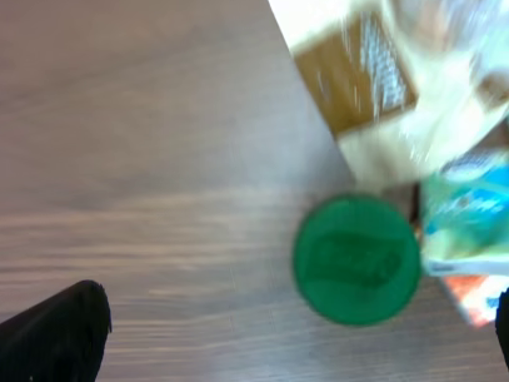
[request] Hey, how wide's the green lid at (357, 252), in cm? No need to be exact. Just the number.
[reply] 6
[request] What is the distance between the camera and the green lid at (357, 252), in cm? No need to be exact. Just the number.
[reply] 20
